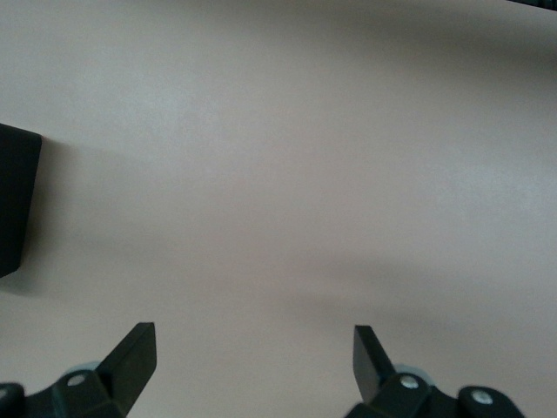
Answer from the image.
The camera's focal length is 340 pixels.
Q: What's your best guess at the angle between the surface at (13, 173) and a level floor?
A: 84°
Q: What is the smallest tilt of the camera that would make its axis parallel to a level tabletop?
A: 85°
